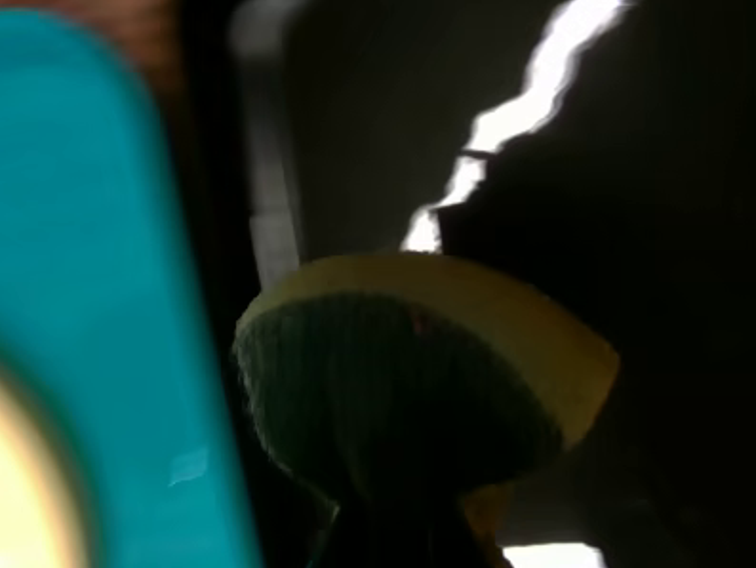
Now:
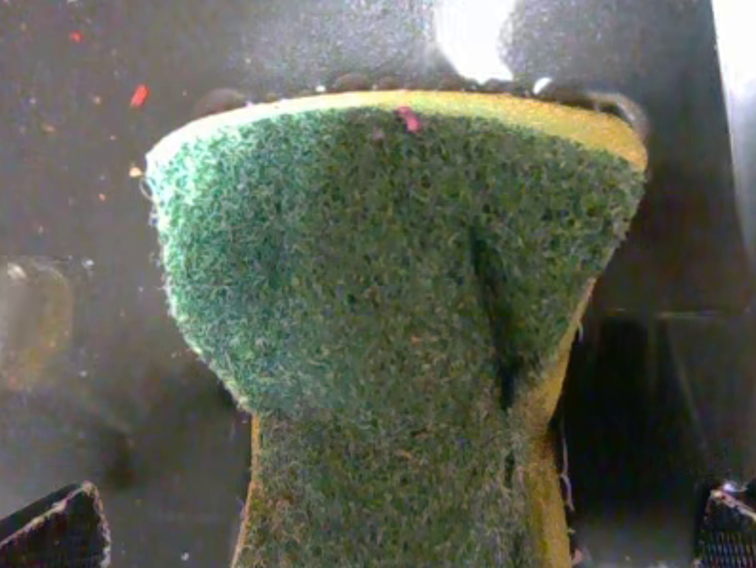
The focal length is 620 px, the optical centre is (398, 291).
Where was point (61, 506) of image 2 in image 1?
on the gripper
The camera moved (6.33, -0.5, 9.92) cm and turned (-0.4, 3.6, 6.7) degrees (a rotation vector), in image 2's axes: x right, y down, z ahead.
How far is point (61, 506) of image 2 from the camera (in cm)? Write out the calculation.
Match in image 1: it moves with the camera, so can't triangulate
Estimated depth ≈ 8.4 cm
